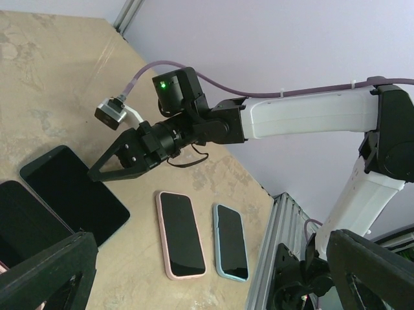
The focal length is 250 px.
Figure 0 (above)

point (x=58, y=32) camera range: 21.1 inches
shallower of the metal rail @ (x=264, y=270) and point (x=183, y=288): point (x=183, y=288)
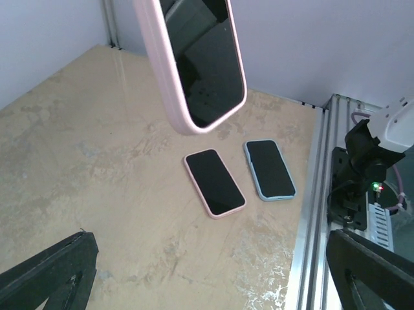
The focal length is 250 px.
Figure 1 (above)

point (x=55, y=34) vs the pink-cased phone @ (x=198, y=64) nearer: the pink-cased phone @ (x=198, y=64)
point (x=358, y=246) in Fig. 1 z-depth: 3.0 inches
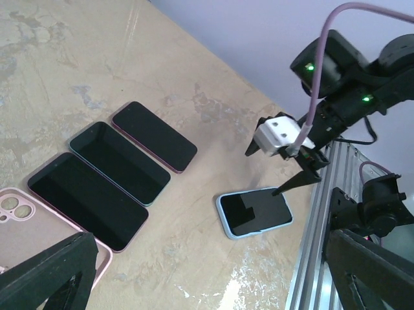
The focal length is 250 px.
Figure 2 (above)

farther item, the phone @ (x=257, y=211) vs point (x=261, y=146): the phone @ (x=257, y=211)
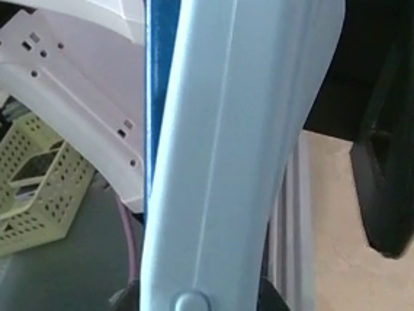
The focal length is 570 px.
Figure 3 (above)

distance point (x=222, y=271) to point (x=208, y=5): 1.0 inches
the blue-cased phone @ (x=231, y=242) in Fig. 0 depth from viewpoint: 19.8 inches
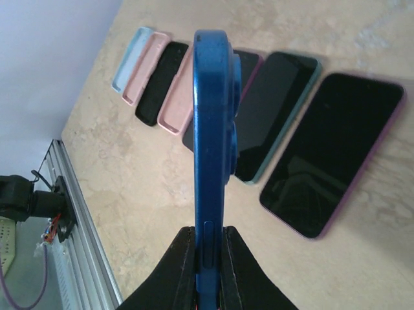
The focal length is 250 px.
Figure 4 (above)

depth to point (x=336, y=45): 9.8 inches
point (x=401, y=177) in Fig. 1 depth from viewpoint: 22.2 inches
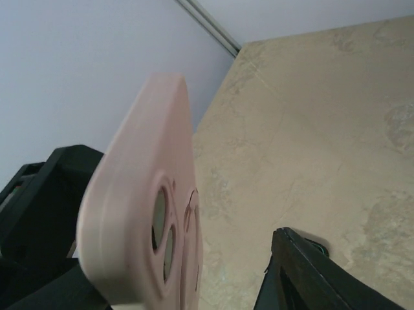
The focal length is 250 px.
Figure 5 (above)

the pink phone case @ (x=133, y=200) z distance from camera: 2.0 inches
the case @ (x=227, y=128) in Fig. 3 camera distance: 2.2 inches
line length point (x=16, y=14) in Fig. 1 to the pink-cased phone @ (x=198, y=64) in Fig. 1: 25.9 inches
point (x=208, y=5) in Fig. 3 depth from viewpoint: 2.1 inches
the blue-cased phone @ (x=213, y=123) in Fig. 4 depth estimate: 2.3 inches
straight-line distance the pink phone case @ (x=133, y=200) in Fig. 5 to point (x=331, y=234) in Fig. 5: 14.1 inches
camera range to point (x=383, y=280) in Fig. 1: 2.6 inches
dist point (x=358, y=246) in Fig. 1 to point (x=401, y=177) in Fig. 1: 24.6 inches
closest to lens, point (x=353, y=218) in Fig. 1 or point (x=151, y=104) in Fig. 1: point (x=353, y=218) in Fig. 1
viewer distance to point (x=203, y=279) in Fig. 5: 18.3 inches
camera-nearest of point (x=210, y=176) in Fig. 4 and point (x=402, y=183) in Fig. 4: point (x=210, y=176) in Fig. 4
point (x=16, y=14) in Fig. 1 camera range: 21.6 inches
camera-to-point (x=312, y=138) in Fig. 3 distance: 27.2 inches
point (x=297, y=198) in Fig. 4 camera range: 9.0 inches
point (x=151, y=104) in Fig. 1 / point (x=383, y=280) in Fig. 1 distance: 24.7 inches
